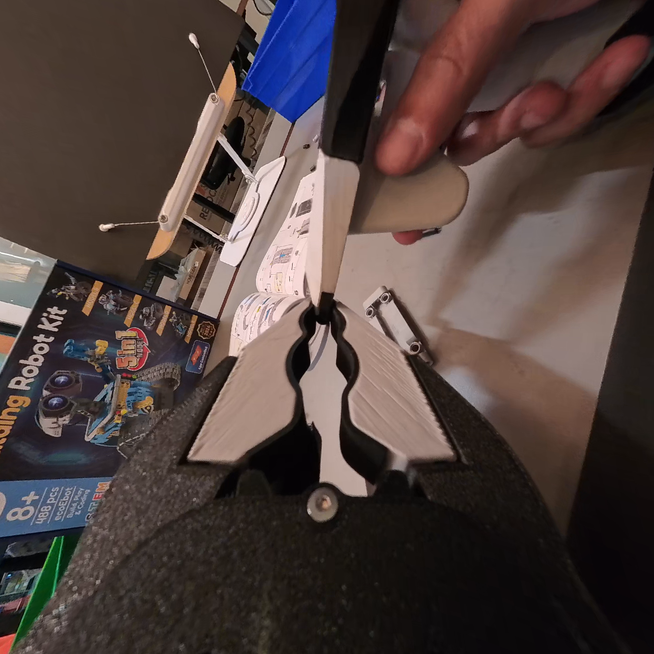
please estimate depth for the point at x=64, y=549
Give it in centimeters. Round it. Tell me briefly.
Depth: 34 cm.
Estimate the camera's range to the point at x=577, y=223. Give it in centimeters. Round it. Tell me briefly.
It's 13 cm away.
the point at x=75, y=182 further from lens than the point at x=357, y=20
Yes
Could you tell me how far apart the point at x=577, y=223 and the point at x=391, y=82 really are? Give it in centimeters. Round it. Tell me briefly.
Around 11 cm, point to point.
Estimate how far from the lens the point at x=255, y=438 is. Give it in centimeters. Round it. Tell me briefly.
I'd say 7 cm.
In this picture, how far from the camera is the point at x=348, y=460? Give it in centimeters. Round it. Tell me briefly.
The depth is 8 cm.
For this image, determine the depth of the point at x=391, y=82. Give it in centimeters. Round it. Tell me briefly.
Approximately 10 cm.
